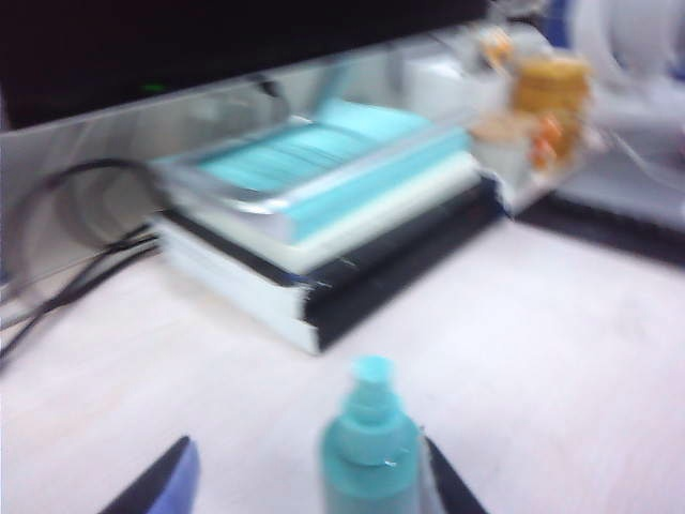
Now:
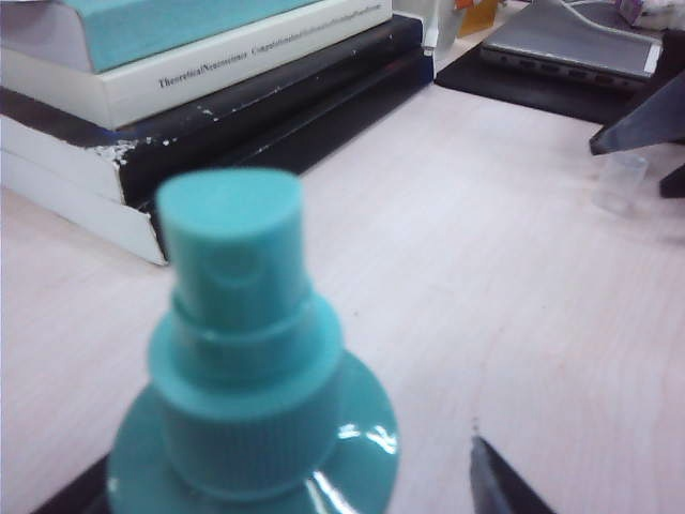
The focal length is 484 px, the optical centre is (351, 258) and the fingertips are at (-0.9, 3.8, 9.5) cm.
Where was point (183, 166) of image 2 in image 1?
[335, 297]
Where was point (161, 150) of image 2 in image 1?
[326, 290]
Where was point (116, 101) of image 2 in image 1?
[302, 260]
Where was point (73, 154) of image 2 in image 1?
[278, 291]
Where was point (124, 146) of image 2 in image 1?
[308, 288]
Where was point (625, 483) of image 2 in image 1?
out of view
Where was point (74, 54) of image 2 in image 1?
[286, 236]
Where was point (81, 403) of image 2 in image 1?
[278, 430]
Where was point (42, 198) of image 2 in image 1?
[248, 309]
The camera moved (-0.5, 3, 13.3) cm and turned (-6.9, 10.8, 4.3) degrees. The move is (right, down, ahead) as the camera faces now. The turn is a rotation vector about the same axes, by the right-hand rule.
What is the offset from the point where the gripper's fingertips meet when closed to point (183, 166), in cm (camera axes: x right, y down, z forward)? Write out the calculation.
Match in image 1: (335, 297)
Lens distortion: small
With the camera's turn undone = (335, 297) rotated by (6.9, -10.8, -4.3) degrees = (243, 243)
Parallax in y = 243 − 166 = 77 px
Pixels from centre = 243 − 258 = -15 px
Depth = (focal length × move down − pixels from centre × move ahead) / parallax = (484 × 3 − (-15) × 13.3) / 77 = (1452 − (-199.5)) / 77 = 1651.5 / 77 = 21.4 cm
Right of the camera = (x − centre x) × depth / focal length = (183 − 351) × 21.4 / 484 = -7.4 cm
Down from the camera = (y − centre y) × depth / focal length = (166 − 258) × 21.4 / 484 = -4.1 cm
Offset = (right, down, depth) − fingertips = (-7.4, -4.1, 21.4) − (-0.9, 3.8, 9.5) = (-6.5, -7.9, 11.9) cm
Is that point where the fingertips would close? no
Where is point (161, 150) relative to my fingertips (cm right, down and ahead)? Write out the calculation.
Match in image 1: (326, 290)
Lens distortion: small
With the camera's turn undone = (326, 290) rotated by (6.9, -10.8, -4.3) degrees = (233, 237)
Parallax in y = 237 − 150 = 87 px
Pixels from centre = 237 − 258 = -21 px
Depth = (focal length × move down − pixels from centre × move ahead) / parallax = (484 × 3 − (-21) × 13.3) / 87 = (1452 − (-279.3)) / 87 = 1731.3 / 87 = 19.9 cm
Right of the camera = (x − centre x) × depth / focal length = (161 − 351) × 19.9 / 484 = -7.8 cm
Down from the camera = (y − centre y) × depth / focal length = (150 − 258) × 19.9 / 484 = -4.4 cm
Offset = (right, down, depth) − fingertips = (-7.8, -4.4, 19.9) − (-0.9, 3.8, 9.5) = (-6.9, -8.2, 10.4) cm
Is that point where the fingertips would close? no
